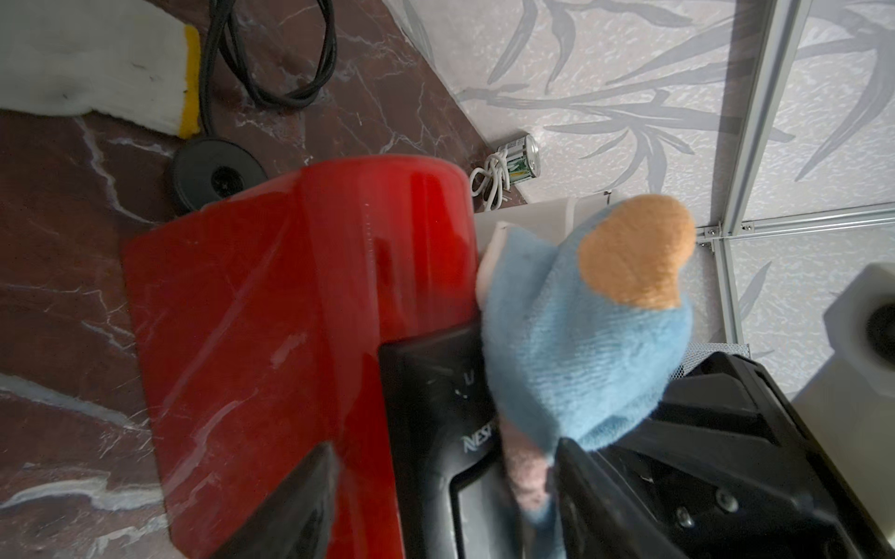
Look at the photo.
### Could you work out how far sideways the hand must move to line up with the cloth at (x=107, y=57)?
From here, 19.0 cm left.

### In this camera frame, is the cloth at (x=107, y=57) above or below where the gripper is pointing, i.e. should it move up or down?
I'd say up.

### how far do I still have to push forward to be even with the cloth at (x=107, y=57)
Around 14.7 cm forward.

